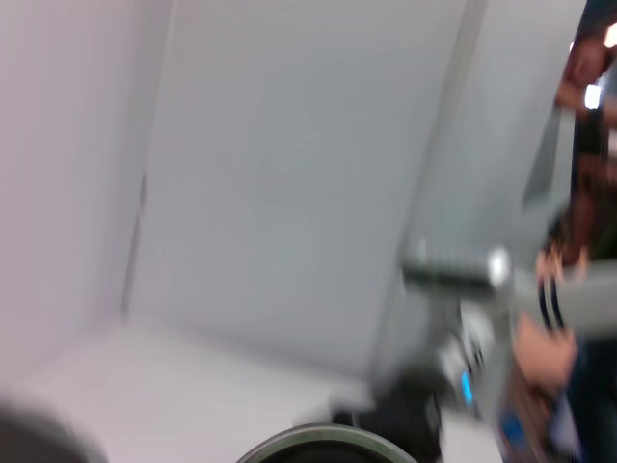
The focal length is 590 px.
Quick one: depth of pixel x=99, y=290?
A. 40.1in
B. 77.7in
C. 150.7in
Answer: A. 40.1in
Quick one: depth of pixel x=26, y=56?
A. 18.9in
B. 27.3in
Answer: B. 27.3in
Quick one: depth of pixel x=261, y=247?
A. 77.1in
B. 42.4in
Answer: B. 42.4in
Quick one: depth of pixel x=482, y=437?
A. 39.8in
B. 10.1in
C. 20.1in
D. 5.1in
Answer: A. 39.8in
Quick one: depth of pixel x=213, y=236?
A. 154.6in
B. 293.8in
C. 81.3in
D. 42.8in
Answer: D. 42.8in
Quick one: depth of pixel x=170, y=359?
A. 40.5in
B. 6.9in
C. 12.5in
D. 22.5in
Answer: A. 40.5in
